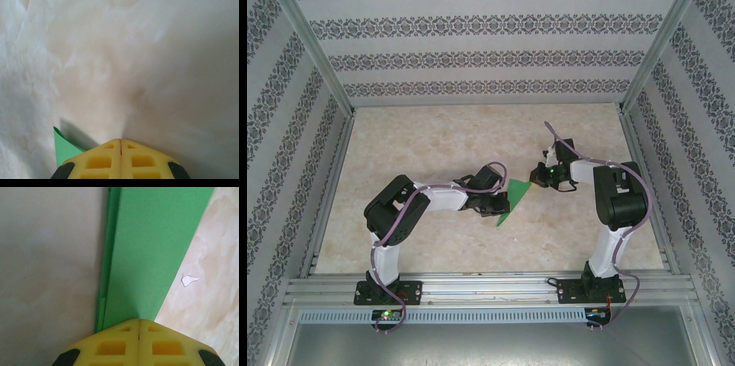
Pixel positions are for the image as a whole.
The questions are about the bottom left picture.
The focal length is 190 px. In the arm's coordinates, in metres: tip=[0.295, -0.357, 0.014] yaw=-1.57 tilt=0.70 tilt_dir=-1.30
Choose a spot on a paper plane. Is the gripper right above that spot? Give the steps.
Paper plane: at (155, 238)
Spot straight below the gripper: (136, 327)
Offset right in the picture ≈ 0.006 m
Offset up in the picture ≈ 0.045 m
Picture right, in the arm's axes = (cos(yaw), sin(yaw)) = (cos(-1.57), sin(-1.57)) = (0.001, -1.000)
Picture up, in the arm's axes = (-sin(yaw), cos(yaw)) = (1.000, 0.001)
Move = offset right · picture right + offset up · picture up = 0.006 · (0.001, -1.000) + 0.045 · (1.000, 0.001) = (0.045, -0.006) m
Goal = tip + move = (0.295, -0.357) + (0.045, -0.006) = (0.340, -0.363) m
Length of the move = √(0.045² + (-0.006)²) = 0.045 m
Lined up (within 0.02 m)? 0.045 ≥ 0.02, so no
